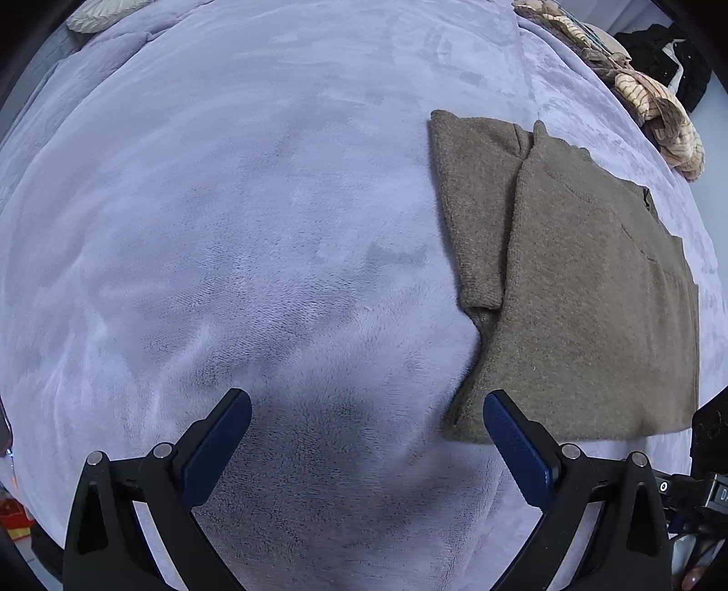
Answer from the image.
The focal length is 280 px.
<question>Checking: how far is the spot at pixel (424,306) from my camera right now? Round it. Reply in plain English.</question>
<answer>The camera is separated from the spot at pixel (424,306) by 14 cm.</answer>
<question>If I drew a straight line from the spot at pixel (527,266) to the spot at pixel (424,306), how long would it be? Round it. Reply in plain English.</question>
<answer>Taking depth into account, the spot at pixel (527,266) and the spot at pixel (424,306) are 7 cm apart.</answer>
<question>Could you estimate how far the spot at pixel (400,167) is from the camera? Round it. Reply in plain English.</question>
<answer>The spot at pixel (400,167) sits 15 cm from the camera.</answer>
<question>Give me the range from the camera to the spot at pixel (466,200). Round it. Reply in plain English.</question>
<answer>In this image, the depth of the spot at pixel (466,200) is roughly 15 cm.</answer>
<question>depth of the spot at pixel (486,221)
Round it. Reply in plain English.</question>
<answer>From the look of it, the spot at pixel (486,221) is 15 cm from the camera.</answer>
